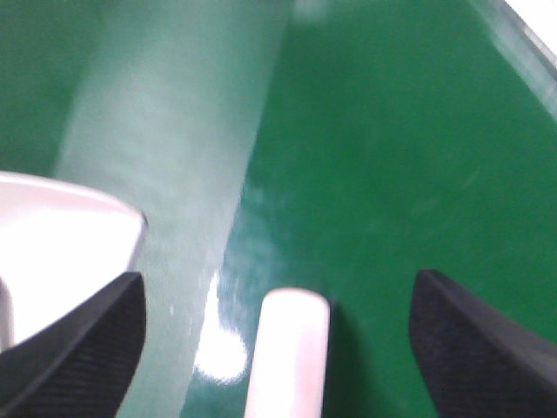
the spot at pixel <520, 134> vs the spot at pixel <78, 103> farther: The spot at pixel <78, 103>
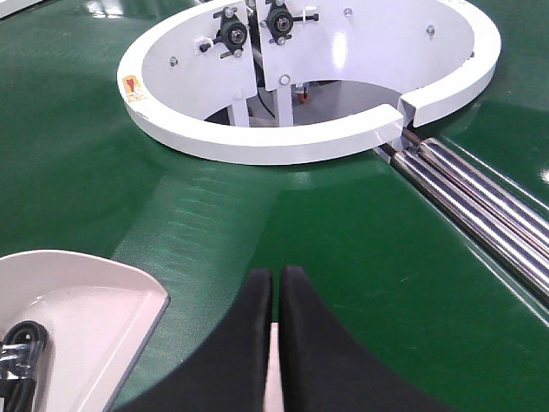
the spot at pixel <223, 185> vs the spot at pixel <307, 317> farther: The spot at pixel <223, 185>
